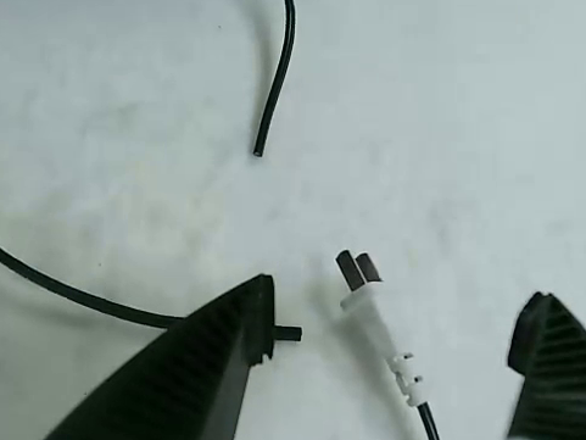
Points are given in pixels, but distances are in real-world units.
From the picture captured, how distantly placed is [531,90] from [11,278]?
0.22m

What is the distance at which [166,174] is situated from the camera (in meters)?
0.21

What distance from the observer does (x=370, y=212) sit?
0.21 metres

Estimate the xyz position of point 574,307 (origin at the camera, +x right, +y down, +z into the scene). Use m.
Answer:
(0.105, 0.033, 0.207)

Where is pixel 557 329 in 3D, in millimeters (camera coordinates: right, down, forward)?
(51, 21, 108)

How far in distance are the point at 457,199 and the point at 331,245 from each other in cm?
5.6

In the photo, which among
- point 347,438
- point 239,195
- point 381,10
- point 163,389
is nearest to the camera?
point 163,389

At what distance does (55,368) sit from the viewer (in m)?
0.18

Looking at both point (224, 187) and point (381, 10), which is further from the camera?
point (381, 10)

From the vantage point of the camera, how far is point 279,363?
0.18 meters

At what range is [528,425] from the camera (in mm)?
86

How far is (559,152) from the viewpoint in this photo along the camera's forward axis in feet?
0.77

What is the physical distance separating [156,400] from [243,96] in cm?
16.1

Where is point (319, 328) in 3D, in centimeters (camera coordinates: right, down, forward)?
(0.9, 3.7, 19.1)

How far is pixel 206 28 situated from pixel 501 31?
0.14 meters

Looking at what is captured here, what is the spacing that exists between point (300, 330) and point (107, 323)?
64mm

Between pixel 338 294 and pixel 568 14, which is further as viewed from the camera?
pixel 568 14

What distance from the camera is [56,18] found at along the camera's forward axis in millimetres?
233

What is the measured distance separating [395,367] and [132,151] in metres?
0.12

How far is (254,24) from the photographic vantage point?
9.59 inches

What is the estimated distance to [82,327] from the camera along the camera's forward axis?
0.18 meters

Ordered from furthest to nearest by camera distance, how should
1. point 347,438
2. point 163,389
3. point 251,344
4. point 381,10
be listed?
point 381,10 → point 347,438 → point 251,344 → point 163,389

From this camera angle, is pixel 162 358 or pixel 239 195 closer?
pixel 162 358
